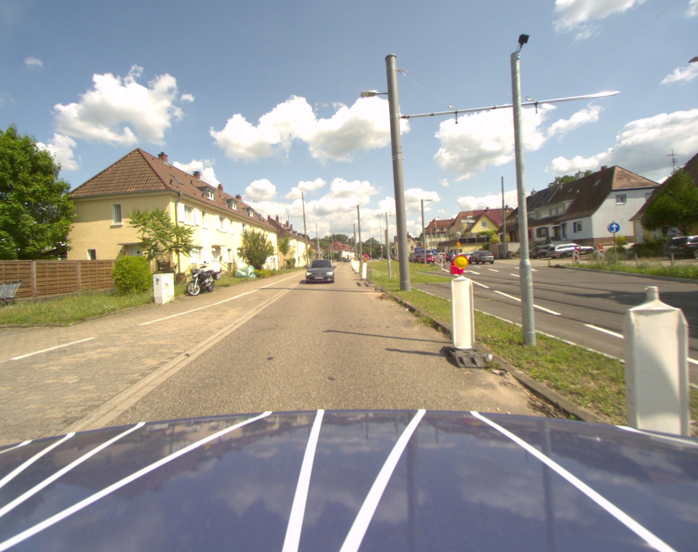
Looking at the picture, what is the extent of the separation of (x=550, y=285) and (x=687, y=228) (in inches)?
855

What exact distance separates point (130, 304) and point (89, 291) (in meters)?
4.15

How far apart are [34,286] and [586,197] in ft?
174

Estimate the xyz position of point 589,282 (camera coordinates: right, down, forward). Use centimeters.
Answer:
(1066, 26, 1462)

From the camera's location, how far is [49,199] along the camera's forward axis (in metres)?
15.9

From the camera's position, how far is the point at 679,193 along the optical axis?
26.0m

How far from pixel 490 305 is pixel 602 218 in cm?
3843

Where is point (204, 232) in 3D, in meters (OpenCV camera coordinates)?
(-11.66, -3.46, 22.62)

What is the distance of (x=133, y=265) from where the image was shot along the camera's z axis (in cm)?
1202

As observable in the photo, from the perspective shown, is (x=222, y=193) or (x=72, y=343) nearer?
(x=72, y=343)

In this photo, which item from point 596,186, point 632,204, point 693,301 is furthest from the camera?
point 596,186

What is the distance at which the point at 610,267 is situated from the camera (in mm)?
18628

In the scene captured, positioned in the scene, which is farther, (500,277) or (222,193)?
(222,193)

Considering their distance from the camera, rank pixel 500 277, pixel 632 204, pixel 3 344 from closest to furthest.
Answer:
pixel 3 344 < pixel 500 277 < pixel 632 204

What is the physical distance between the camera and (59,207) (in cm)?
1682

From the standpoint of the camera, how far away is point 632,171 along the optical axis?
38.8m

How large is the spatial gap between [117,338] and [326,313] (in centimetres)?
528

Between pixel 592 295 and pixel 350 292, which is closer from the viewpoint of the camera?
pixel 592 295

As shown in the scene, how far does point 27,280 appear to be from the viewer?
9.88 metres

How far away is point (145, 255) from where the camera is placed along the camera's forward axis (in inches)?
726

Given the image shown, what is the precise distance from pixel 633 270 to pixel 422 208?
25.4m

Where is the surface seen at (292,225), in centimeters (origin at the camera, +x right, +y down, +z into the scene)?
(-1509, -1299, 7467)

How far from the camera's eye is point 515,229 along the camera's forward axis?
54.0m
